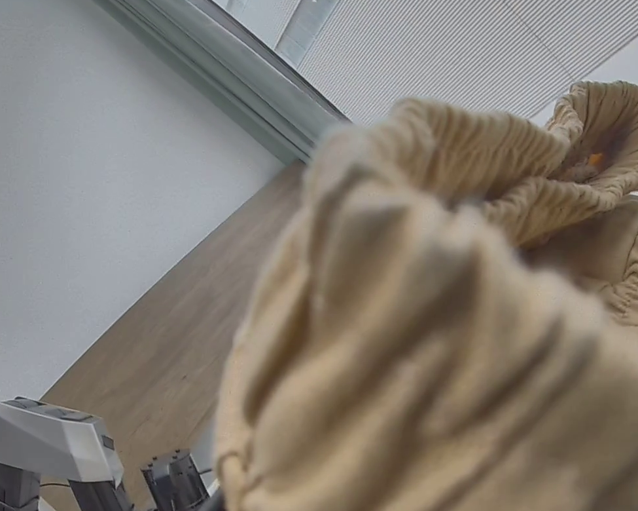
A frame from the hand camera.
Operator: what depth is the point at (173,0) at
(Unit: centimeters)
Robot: 115.8 cm
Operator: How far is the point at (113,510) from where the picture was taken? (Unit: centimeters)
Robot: 26.5 cm
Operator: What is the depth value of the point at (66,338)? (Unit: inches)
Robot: 32.7 in
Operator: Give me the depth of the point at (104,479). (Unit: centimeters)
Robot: 27.2 cm
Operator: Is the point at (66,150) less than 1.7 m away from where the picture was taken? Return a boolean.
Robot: true
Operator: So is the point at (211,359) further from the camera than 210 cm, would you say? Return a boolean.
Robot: false
